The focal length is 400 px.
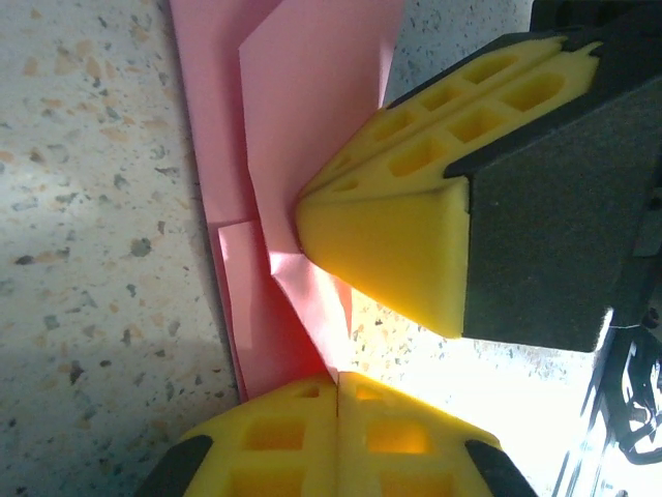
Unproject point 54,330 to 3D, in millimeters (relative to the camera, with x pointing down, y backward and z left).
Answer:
(13, -63, 44)

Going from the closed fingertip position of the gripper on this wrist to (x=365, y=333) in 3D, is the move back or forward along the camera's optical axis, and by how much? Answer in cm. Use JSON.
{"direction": "forward", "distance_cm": 1.8}

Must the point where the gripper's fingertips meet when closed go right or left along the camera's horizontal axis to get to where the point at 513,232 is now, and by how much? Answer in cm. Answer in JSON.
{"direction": "right", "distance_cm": 3.0}

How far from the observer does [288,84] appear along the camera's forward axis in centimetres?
8.8

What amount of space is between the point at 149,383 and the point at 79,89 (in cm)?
5.3

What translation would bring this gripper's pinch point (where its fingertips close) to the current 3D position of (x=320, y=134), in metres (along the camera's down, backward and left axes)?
(-0.061, -0.001, 0.004)

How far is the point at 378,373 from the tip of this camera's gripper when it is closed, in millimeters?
24

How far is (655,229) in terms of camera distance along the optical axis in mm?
77

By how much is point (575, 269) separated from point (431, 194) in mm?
31

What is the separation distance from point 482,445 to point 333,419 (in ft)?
0.08

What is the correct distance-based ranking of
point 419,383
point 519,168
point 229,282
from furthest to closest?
point 419,383
point 229,282
point 519,168

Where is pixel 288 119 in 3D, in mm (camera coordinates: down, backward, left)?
(-28, -89, 9)

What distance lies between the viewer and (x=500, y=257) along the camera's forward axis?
0.230 feet

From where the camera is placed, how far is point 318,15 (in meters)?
0.09

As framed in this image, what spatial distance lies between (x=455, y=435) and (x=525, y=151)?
0.05 metres

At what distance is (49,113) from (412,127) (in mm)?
67

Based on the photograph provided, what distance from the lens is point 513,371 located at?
17.0cm

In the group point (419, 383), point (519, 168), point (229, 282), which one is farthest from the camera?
point (419, 383)

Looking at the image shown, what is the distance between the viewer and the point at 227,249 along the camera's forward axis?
82 mm

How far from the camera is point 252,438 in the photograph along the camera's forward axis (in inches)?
2.76

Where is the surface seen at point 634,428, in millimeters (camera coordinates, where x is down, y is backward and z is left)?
(121, -268, -204)

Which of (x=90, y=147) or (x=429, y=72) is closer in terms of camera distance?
(x=90, y=147)

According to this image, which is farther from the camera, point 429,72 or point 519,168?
point 429,72

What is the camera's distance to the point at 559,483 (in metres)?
0.20

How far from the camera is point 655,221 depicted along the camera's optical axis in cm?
7.6

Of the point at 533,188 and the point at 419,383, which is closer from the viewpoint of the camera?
the point at 533,188
